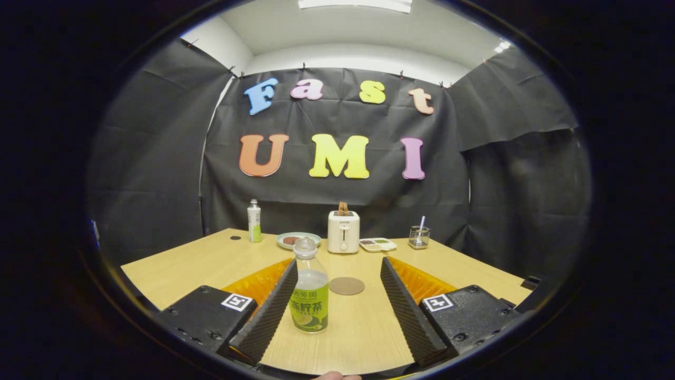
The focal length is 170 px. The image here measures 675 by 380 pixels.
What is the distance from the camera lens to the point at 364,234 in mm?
919

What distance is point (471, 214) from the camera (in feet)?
2.945

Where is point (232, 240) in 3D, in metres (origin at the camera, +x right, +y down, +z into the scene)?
(-0.477, 0.234, 0.596)

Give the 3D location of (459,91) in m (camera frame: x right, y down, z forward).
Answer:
(0.941, -0.941, 0.852)

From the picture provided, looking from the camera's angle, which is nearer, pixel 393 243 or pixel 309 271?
pixel 309 271

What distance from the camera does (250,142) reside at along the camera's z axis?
86.5 centimetres

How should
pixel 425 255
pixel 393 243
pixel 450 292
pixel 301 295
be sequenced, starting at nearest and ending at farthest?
pixel 450 292 → pixel 301 295 → pixel 425 255 → pixel 393 243

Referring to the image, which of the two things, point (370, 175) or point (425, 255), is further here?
point (370, 175)

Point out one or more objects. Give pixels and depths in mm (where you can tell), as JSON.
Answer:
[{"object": "coaster", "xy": [346, 286], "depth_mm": 372}, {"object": "bottle", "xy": [309, 287], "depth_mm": 171}, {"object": "table", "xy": [179, 266]}]

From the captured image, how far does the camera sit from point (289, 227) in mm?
876

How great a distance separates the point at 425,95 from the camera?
992 millimetres

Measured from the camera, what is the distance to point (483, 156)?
2.576 ft

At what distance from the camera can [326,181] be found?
92.3 cm

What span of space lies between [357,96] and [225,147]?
93.8 centimetres

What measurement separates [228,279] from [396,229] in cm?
87.9

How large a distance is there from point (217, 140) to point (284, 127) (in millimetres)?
460

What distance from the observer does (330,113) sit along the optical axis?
954 mm

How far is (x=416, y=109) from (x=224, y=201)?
142.6 cm
